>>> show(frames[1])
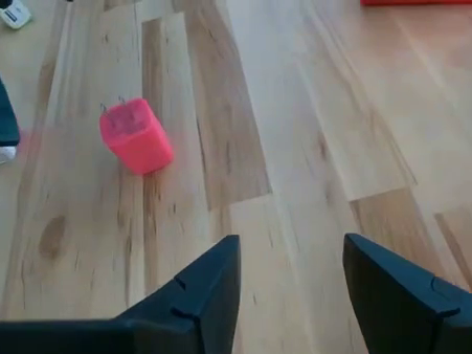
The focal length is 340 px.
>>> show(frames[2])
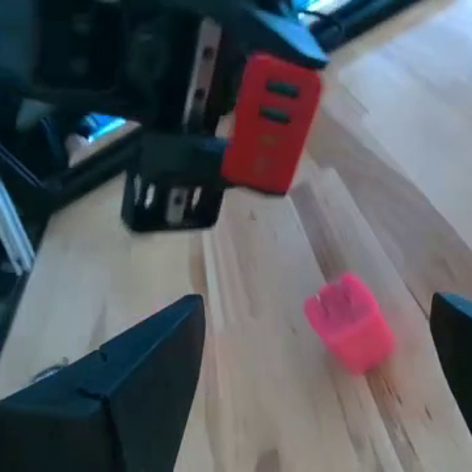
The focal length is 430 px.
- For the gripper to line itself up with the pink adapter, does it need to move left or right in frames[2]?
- Right.
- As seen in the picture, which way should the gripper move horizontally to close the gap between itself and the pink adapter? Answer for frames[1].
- Left.
